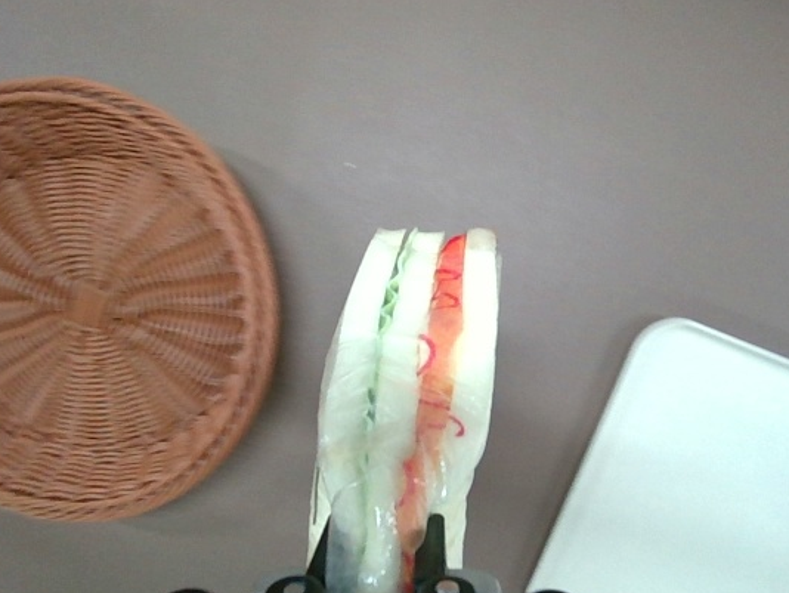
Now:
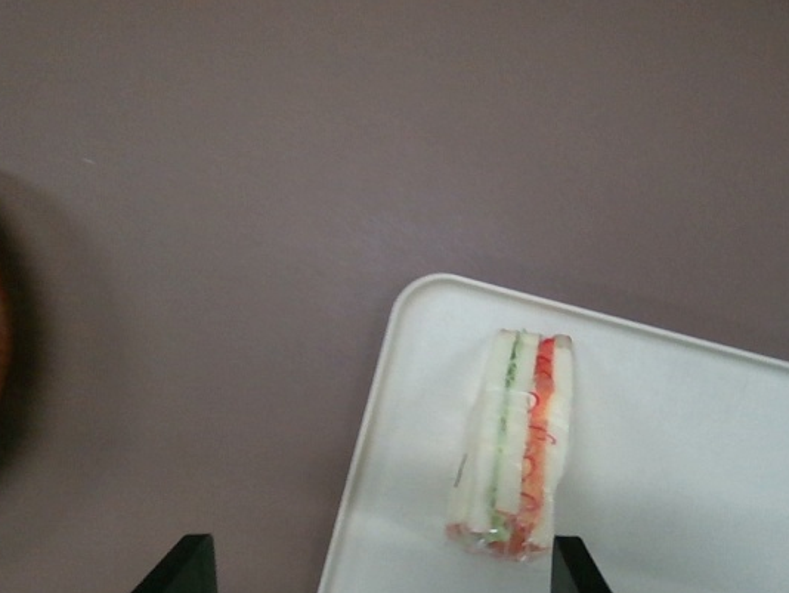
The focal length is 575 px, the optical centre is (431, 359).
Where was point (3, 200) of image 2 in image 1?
[262, 192]
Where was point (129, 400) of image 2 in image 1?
hidden
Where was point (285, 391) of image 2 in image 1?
[517, 403]
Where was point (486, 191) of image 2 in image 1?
[727, 245]
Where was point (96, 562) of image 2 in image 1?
hidden
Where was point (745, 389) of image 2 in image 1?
out of view
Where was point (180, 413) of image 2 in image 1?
hidden
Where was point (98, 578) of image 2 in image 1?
hidden
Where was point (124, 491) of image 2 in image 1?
hidden
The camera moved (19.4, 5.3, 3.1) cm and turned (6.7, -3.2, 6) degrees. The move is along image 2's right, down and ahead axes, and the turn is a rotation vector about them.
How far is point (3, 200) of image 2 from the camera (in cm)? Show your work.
Match in image 1: (262, 192)
Lens distortion: small
With the camera's turn undone = (262, 192) rotated by (-6.7, 3.2, -6) degrees = (288, 281)
Shift in x = 288 - 3 = 285 px
Pixels from centre = 288 - 431 = -143 px
Depth = (focal length * move right - pixels from centre * move ahead) / shift = (575 * 19.4 - (-143) * 3.1) / 285 = (11155 - (-443.3)) / 285 = 11598.3 / 285 = 40.7 cm
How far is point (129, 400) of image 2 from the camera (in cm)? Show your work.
Match in image 1: hidden, so can't triangulate
Estimated depth ≈ 39.8 cm
